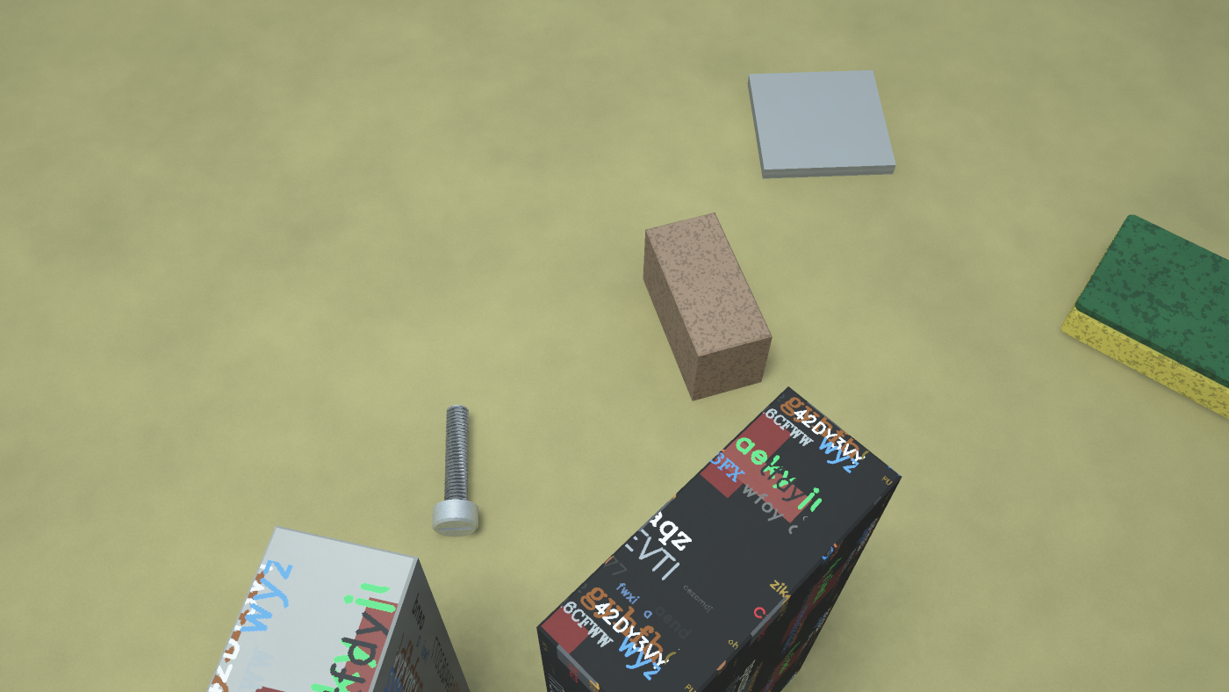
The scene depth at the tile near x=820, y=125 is 58.3 cm.
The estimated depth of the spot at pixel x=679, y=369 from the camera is 51.0 cm.
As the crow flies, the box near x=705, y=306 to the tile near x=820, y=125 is 15.8 cm.
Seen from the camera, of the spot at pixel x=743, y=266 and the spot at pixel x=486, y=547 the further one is the spot at pixel x=743, y=266.
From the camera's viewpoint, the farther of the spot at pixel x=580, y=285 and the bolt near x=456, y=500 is the spot at pixel x=580, y=285.
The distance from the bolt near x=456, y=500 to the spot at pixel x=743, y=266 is 18.6 cm.
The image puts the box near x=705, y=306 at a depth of 48.2 cm.
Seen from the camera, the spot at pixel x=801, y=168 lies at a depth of 56.7 cm.
